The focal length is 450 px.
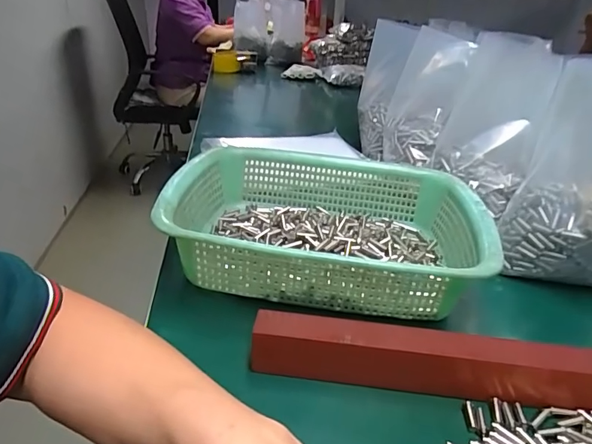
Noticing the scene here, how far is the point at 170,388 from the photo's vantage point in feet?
0.816

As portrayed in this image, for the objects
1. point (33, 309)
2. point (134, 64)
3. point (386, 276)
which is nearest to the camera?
point (33, 309)

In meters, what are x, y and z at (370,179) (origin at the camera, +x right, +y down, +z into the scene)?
(0.109, -0.063, 0.661)

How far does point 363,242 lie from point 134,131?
2.167m

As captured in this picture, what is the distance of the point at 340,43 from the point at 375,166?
112.8cm

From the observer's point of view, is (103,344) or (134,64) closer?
(103,344)

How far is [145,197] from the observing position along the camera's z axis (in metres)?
2.432

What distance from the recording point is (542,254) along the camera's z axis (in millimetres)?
446

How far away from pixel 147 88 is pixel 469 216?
2.259 metres

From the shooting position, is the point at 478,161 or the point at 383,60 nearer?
the point at 478,161

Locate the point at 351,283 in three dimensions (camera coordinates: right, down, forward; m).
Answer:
(0.045, 0.050, 0.366)

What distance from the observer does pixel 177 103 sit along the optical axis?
2307mm

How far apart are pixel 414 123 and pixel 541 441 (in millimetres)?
487

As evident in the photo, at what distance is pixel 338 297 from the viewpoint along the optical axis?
37.7cm

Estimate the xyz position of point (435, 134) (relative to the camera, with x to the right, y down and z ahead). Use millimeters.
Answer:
(201, -125, 648)

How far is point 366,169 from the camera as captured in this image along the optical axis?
1.726 ft

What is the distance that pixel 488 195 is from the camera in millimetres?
516

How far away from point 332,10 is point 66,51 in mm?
1306

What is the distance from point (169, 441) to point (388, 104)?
0.648 metres

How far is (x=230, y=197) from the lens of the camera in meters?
0.538

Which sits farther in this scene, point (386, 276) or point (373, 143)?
point (373, 143)

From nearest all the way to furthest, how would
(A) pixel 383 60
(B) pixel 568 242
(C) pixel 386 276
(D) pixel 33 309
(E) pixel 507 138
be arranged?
(D) pixel 33 309, (C) pixel 386 276, (B) pixel 568 242, (E) pixel 507 138, (A) pixel 383 60

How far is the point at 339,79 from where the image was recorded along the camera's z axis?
137.5 cm
